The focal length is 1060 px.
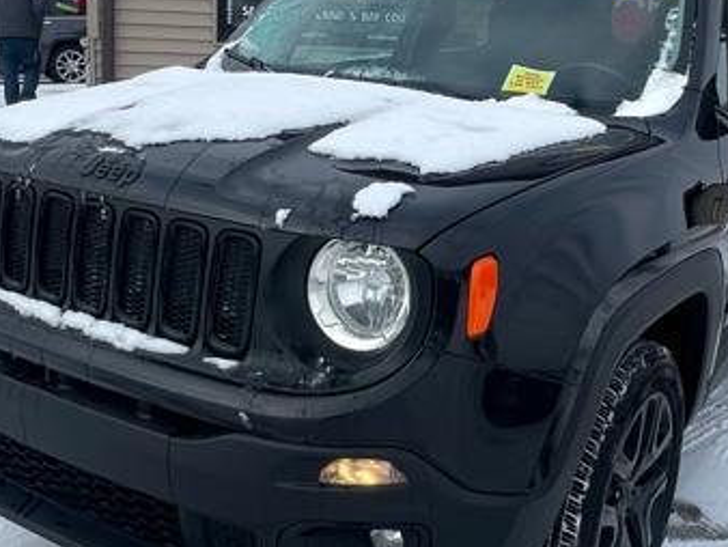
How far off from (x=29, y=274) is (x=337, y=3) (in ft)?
5.22

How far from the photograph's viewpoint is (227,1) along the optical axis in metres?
8.72

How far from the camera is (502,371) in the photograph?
6.48 ft

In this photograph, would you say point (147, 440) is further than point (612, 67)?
No

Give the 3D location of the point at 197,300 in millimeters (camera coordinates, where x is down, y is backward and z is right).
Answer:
(52, -2096, -327)

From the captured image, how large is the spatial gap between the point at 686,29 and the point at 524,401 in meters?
1.47

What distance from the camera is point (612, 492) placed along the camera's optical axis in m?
2.48

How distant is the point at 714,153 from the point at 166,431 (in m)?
1.67

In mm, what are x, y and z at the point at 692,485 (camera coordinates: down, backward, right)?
(719, -3572, 1114)

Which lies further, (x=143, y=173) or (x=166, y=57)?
(x=166, y=57)

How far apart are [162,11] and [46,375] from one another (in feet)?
22.5

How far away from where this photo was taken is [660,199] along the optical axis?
8.11 ft

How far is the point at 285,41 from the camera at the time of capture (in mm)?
3499

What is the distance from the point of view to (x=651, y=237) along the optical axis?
93.7 inches

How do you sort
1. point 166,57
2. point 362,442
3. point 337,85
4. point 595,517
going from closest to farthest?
1. point 362,442
2. point 595,517
3. point 337,85
4. point 166,57

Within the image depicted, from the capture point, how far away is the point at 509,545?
204 cm

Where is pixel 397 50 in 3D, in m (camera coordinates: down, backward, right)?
(-0.68, -3.21, 0.10)

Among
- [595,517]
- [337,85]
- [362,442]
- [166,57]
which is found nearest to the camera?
[362,442]

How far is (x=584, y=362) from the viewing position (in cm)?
211

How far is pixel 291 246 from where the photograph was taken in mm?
1978

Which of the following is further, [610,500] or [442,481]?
[610,500]

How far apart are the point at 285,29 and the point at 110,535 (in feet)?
6.26

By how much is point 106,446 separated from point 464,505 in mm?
716
